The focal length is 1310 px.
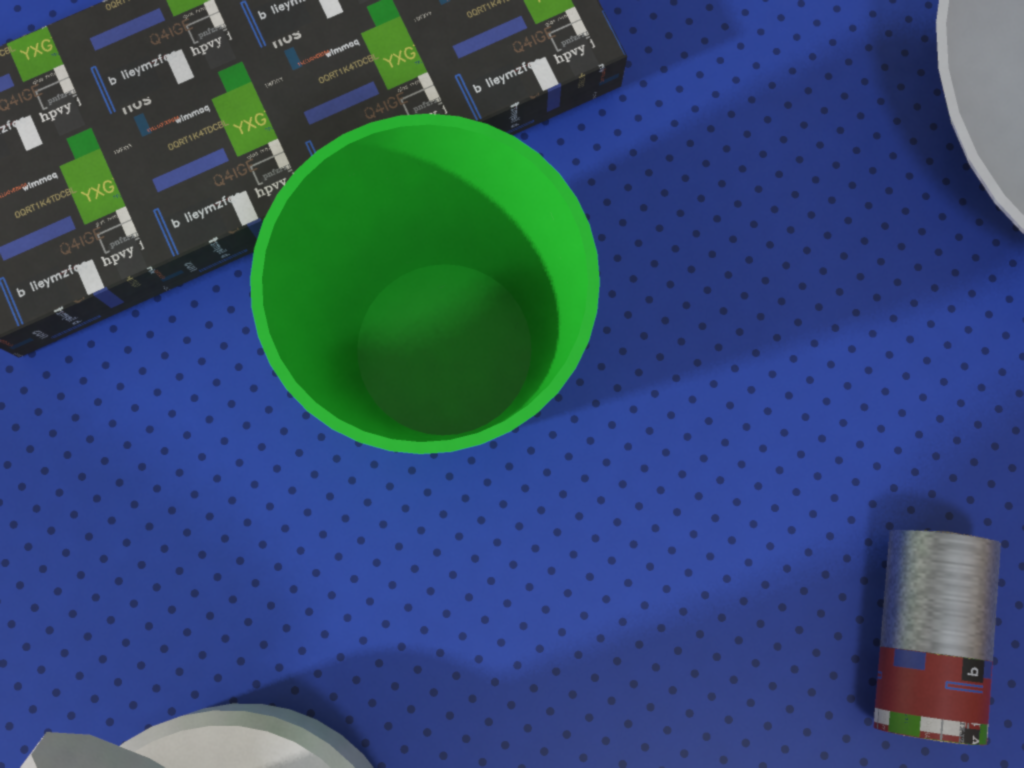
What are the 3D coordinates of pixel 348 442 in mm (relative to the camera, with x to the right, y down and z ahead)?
(-54, 19, 430)

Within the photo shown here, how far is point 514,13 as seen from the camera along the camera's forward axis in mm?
426

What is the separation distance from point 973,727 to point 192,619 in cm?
24.2

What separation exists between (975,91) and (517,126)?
15.1 centimetres

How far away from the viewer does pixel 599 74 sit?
1.406ft

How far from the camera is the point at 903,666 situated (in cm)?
39.1

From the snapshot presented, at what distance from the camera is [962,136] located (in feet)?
1.293

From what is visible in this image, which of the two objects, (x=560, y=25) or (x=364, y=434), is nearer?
(x=364, y=434)

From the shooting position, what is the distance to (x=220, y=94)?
422mm

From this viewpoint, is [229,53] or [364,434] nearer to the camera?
[364,434]

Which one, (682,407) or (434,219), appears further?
(682,407)

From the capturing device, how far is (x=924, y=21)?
454 millimetres

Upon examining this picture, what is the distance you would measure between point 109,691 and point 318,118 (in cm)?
19.5

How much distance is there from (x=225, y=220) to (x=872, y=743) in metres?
0.263

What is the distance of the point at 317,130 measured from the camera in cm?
42.0

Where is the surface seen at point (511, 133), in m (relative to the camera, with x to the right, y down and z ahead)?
(0.000, -0.085, 0.444)

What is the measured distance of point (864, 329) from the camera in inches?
17.16

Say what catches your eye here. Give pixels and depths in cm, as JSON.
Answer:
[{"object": "cup", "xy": [424, 283], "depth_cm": 43.5}]
